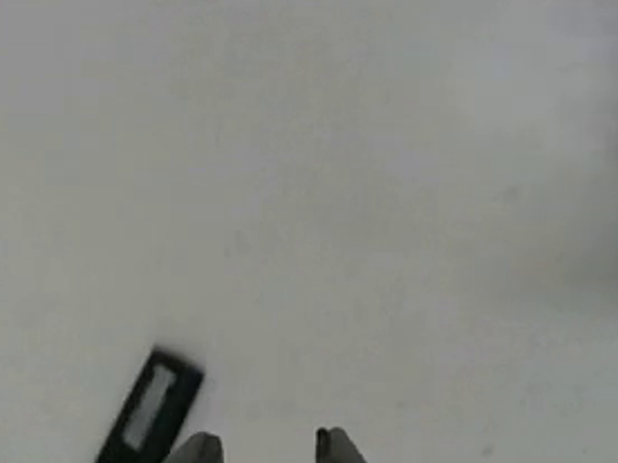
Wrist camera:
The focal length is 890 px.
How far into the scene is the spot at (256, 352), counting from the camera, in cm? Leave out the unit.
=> 33.7
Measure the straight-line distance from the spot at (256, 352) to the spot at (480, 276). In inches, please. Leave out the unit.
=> 3.5
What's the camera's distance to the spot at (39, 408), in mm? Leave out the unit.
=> 367
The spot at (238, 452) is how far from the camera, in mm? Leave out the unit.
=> 336
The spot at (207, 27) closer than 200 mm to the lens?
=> No.
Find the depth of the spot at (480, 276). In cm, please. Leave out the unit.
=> 31.2
